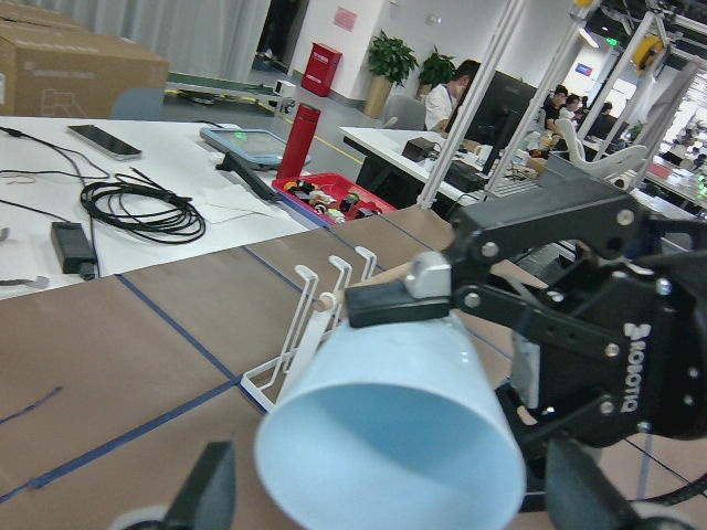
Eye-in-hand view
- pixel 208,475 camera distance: 12 cm.
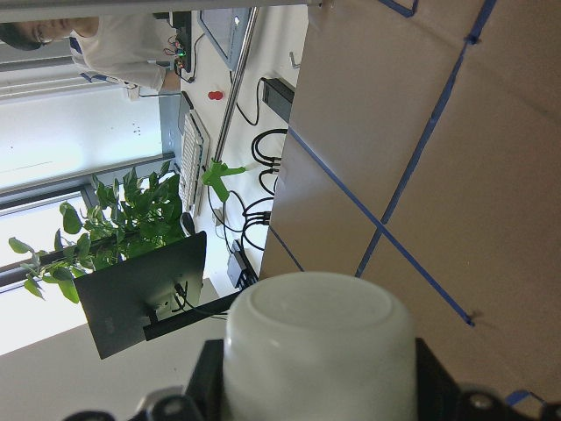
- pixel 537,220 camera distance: 36 cm.
